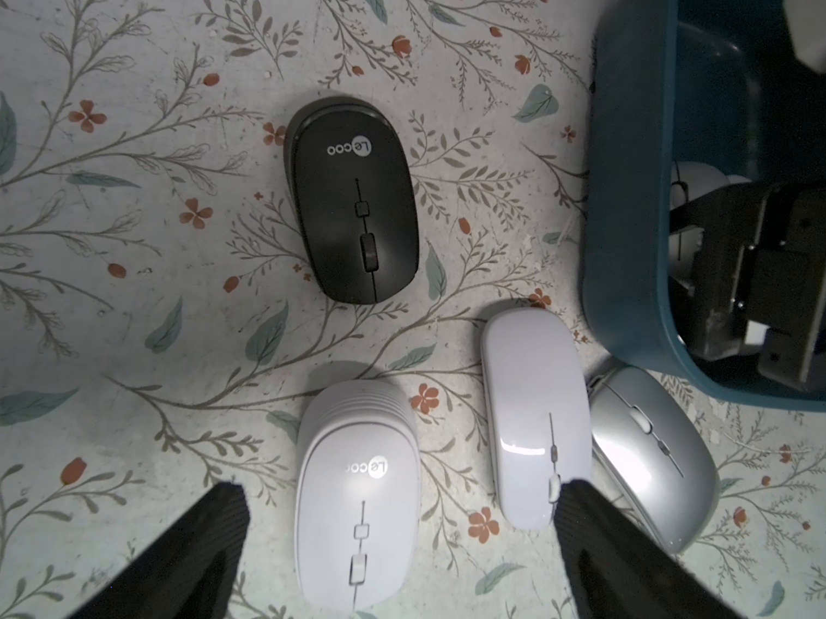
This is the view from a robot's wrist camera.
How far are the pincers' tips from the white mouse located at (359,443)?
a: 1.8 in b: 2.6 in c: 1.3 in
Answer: b
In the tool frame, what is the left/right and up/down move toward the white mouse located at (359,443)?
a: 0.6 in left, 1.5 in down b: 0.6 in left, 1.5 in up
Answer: a
